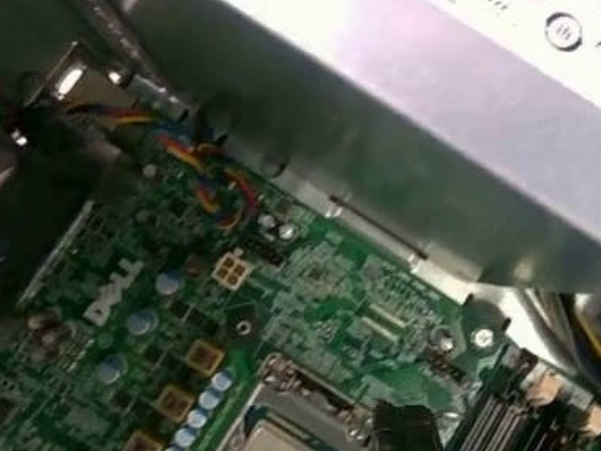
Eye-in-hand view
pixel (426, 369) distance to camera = 23.1 cm.
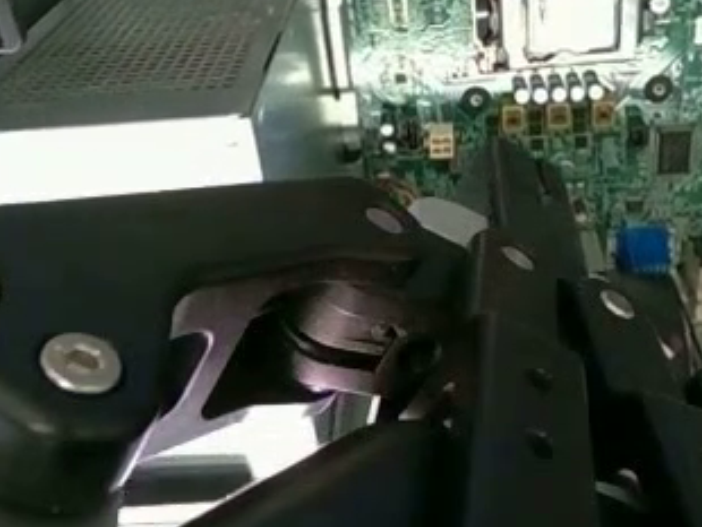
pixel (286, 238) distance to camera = 10.5 cm.
